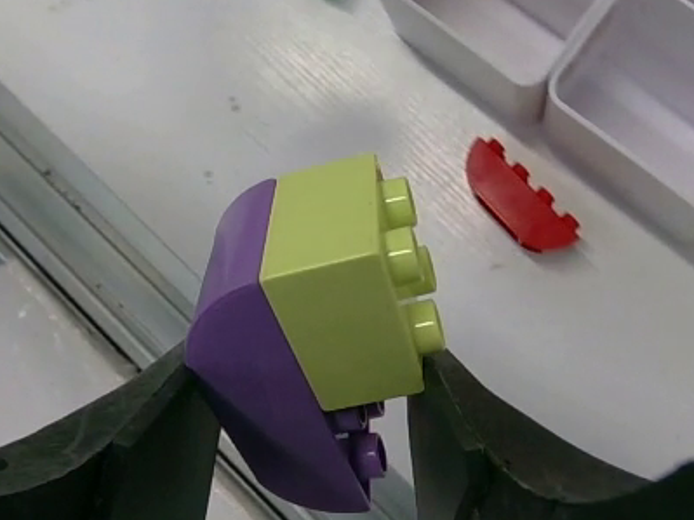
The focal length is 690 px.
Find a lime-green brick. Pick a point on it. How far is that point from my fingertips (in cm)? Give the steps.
Where the fingertips would meet: at (313, 345), depth ≈ 14.9 cm
Lime-green brick: at (347, 261), depth ≈ 10.2 cm
Forward = object depth − fingertip depth = 10.2 − 14.9 = -4.7 cm
Right of the fingertips ≈ 0.7 cm
Down from the fingertips ≈ -1.8 cm
Total distance = √(forward² + right² + down²) = √((-4.7)² + 0.7² + (-1.8)²) = 5.1 cm
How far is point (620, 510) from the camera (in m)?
0.042
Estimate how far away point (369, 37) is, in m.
0.354
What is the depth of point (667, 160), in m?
0.313
